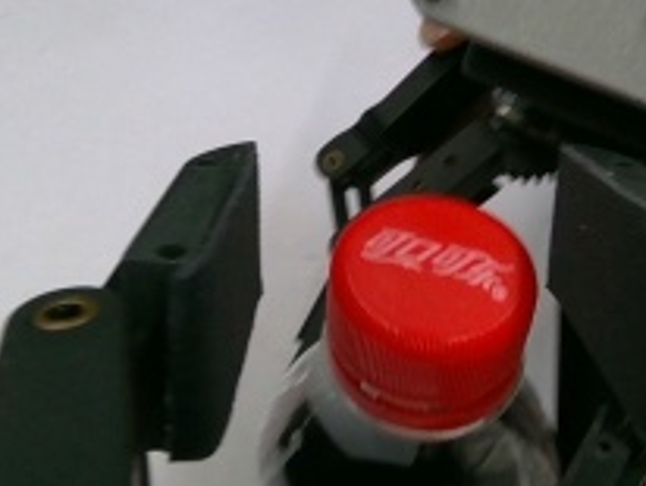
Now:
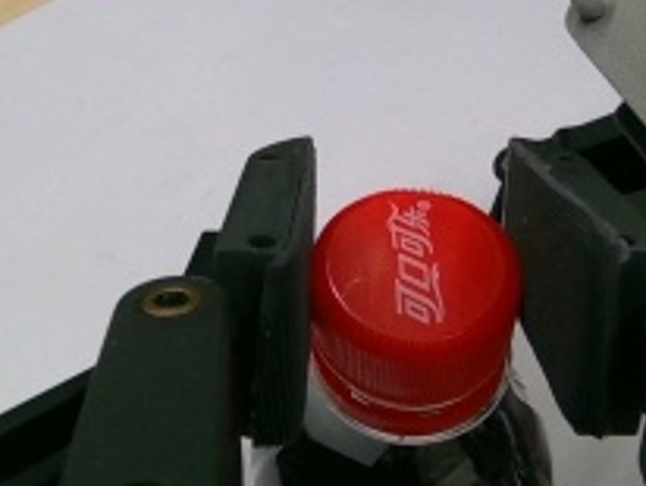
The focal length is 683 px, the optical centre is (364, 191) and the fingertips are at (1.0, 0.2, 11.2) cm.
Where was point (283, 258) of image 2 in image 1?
[190, 269]
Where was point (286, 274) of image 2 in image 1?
[193, 285]
